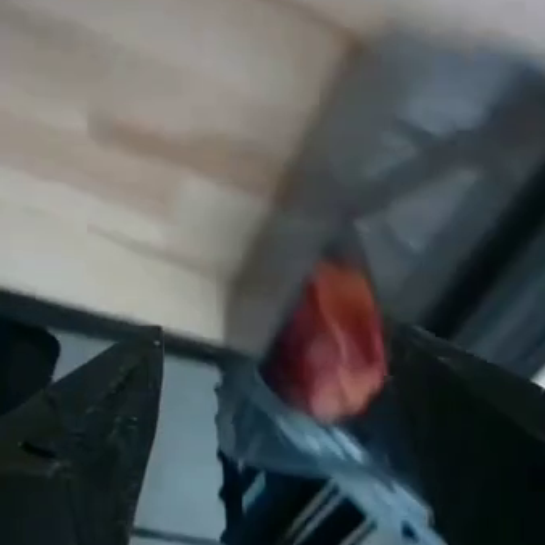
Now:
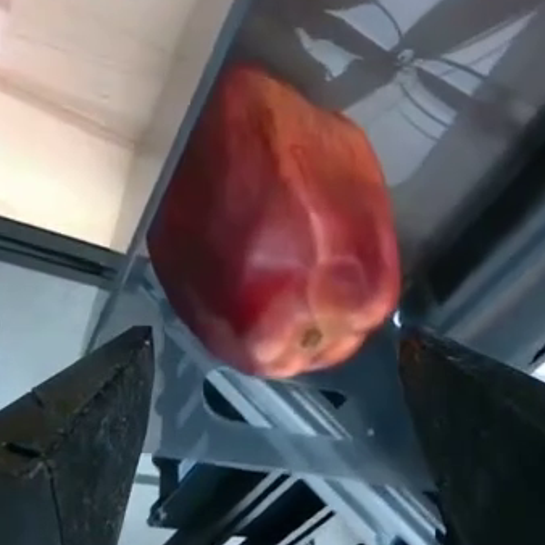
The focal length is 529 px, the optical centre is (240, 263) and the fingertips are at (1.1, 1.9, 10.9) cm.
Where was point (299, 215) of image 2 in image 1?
[331, 332]
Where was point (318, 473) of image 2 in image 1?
[356, 483]
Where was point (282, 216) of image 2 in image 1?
[323, 333]
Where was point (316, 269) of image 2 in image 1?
[342, 360]
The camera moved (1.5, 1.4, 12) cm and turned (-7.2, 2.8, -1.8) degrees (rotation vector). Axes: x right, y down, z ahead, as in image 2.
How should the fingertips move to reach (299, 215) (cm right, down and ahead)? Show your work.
Same point in image 1: (331, 332)
Lens distortion: small
Without the rotation = (331, 332) rotated by (7.2, -2.8, 1.8) degrees = (303, 267)
Disparity in y = 267 - 215 = 52 px
Pixels from centre = 267 - 263 = 4 px
Depth = (focal length * move down - pixels from centre * move ahead) / disparity = (529 * 1.4 - 4 * 12) / 52 = (740.6 - 48) / 52 = 692.6 / 52 = 13.3 cm
Right of the camera = (x - centre x) * depth / focal length = (299 - 240) * 13.3 / 529 = 1.5 cm
Down from the camera = (y - centre y) * depth / focal length = (215 - 263) * 13.3 / 529 = -1.2 cm
From the fingertips = (right, down, depth) - fingertips = (1.5, -1.2, 13.3) - (1.1, 1.9, 10.9) = (0.4, -3.1, 2.4) cm
Is that point where the fingertips would close? no
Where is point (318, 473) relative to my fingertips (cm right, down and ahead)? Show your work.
Same point in image 1: (356, 483)
Lens distortion: small
Without the rotation = (356, 483) rotated by (7.2, -2.8, 1.8) degrees = (319, 410)
Disparity in y = 410 - 473 = -63 px
Pixels from centre = 410 - 263 = 147 px
Depth = (focal length * move down - pixels from centre * move ahead) / disparity = (529 * 1.4 - 147 * 12) / (-63) = (740.6 - 1764) / (-63) = -1023.4 / (-63) = 16.2 cm
Right of the camera = (x - centre x) * depth / focal length = (318 - 240) * 16.2 / 529 = 2.4 cm
Down from the camera = (y - centre y) * depth / focal length = (473 - 263) * 16.2 / 529 = 6.4 cm
From the fingertips = (right, down, depth) - fingertips = (2.4, 6.4, 16.2) - (1.1, 1.9, 10.9) = (1.3, 4.5, 5.3) cm
Is that point where the fingertips would close? no
